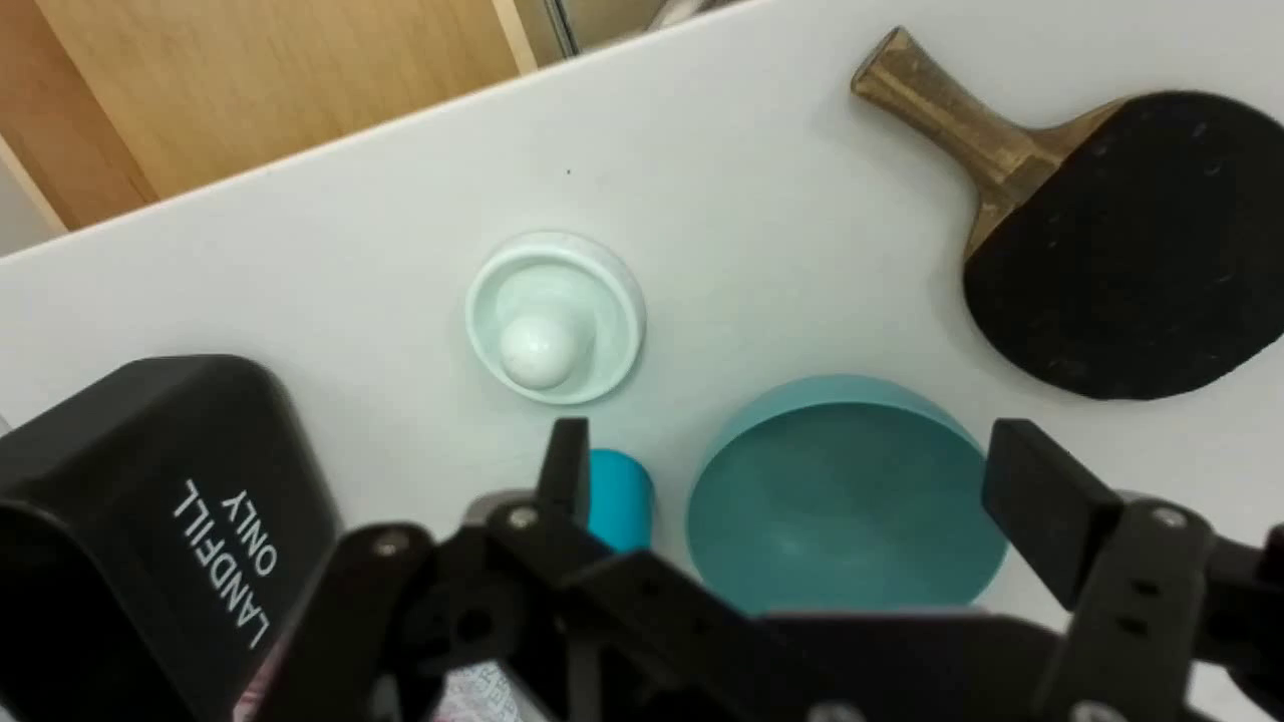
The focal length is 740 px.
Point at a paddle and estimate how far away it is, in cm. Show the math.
Position in the image: (1114, 252)
Endpoints: (1031, 375), (1087, 112)
Apparent size = sqrt((1087 - 1031)**2 + (375 - 112)**2) = 269 px
True size ~ 13.5 cm
Depth = focal length * true size / apparent size = 740 * 13.5 / 269 = 37.1 cm
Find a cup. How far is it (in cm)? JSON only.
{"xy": [619, 490], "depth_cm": 44.4}
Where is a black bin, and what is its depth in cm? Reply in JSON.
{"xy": [211, 471], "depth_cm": 41.5}
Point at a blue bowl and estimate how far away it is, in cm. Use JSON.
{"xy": [842, 490], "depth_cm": 46.5}
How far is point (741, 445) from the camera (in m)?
0.453
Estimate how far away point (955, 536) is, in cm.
42.0
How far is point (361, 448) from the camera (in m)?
0.505
